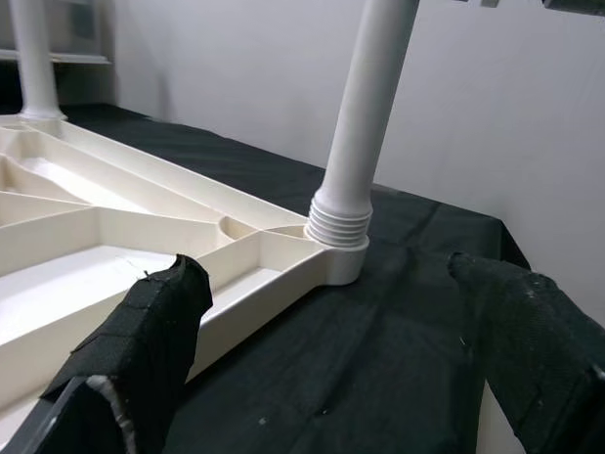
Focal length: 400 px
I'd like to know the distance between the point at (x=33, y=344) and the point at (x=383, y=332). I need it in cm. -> Approximately 19.4 centimetres.
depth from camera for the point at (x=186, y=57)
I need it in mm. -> Estimated at 744 millimetres.
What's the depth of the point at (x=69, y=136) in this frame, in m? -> The depth is 0.506 metres.
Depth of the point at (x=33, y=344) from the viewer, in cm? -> It's about 17.5 centimetres away.
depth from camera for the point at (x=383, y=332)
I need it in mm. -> 263 millimetres from the camera.
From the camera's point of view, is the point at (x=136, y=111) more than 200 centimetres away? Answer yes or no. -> no
